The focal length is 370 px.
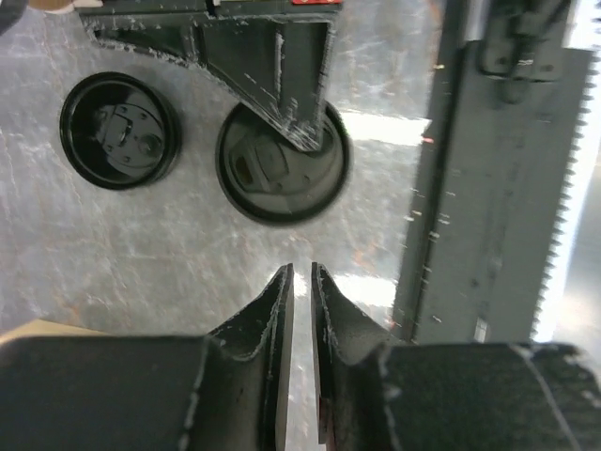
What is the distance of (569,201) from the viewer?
333mm

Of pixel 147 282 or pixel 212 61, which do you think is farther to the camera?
pixel 147 282

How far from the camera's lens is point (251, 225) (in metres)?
0.335

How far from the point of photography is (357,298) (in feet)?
1.133

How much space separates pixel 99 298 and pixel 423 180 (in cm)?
32.0

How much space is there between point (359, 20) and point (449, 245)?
214 millimetres

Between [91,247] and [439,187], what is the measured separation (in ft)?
1.060

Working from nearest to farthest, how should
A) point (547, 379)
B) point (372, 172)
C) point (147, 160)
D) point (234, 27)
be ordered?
1. point (547, 379)
2. point (234, 27)
3. point (147, 160)
4. point (372, 172)

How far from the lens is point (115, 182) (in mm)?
292

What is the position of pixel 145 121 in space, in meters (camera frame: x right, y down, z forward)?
(-0.131, -0.086, 0.299)

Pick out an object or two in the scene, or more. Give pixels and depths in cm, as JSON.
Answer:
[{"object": "loose black lid", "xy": [118, 130], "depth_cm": 29.7}]

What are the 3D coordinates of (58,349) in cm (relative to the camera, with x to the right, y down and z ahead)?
(-2.3, 1.1, 3.3)

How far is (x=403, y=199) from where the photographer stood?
0.333 m

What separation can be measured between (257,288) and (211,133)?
146 millimetres

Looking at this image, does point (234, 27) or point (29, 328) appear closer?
point (234, 27)

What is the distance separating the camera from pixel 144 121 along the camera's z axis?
29.9 cm

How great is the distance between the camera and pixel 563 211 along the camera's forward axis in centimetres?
33.4

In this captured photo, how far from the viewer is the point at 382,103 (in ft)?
1.056
